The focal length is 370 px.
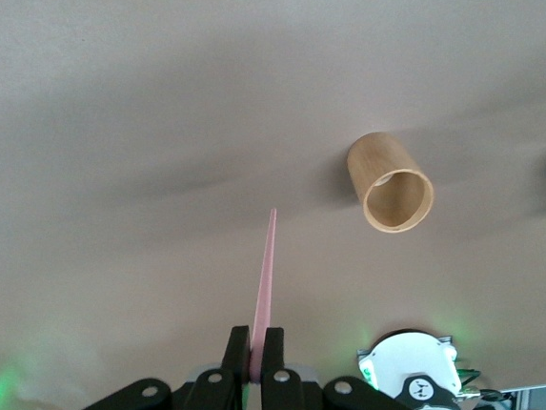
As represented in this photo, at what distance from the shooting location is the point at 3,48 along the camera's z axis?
0.461 m

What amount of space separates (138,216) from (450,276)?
530 mm

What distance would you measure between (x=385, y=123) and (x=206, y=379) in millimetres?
451

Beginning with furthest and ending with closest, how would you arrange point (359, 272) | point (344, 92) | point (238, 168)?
point (359, 272) → point (238, 168) → point (344, 92)

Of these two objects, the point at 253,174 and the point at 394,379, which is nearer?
the point at 253,174

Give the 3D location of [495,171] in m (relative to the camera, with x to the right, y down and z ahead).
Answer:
(0.325, -0.049, 0.528)

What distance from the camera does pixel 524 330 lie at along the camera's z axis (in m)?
0.692

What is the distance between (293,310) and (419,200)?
34.3cm

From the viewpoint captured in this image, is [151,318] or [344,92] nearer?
[344,92]

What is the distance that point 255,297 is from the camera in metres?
0.661

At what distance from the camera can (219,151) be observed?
52.3 cm

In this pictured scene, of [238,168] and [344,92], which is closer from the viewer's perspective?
[344,92]

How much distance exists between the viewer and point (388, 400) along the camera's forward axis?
102mm

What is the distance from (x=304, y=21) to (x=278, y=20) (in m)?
0.031

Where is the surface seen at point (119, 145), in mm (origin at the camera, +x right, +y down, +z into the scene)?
(-215, -83, 522)

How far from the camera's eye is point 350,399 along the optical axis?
0.102 meters

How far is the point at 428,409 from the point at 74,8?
744 millimetres

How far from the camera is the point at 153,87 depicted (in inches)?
18.93

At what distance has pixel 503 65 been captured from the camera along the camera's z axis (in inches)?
17.92

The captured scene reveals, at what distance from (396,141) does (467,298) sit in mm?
359

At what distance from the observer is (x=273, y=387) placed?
0.111m

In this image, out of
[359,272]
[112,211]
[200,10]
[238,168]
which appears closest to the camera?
[200,10]

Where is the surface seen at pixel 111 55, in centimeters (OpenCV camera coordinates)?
(-20.0, -18.5, 46.3)
